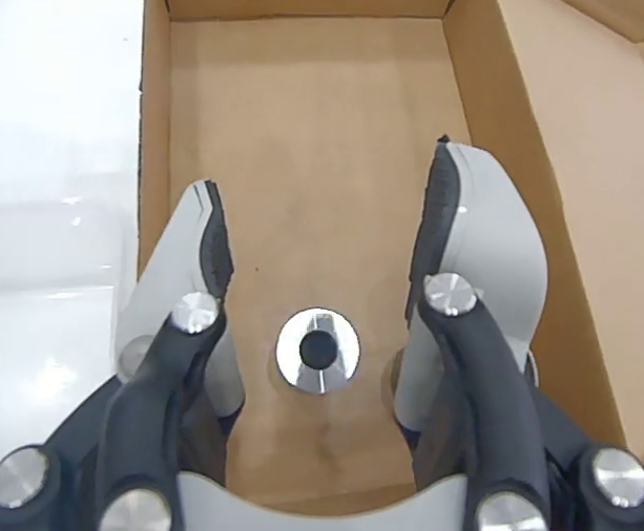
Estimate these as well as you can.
1. Which is the closer of the two, the spot at pixel <64, 449> or the spot at pixel <306, 215>?
The spot at pixel <64, 449>.
2. Check whether the distance from the camera to the spot at pixel <47, 500> is below 13 centimetres. Answer yes or no.
Yes.
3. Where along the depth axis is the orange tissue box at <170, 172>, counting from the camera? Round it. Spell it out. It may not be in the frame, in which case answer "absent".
absent
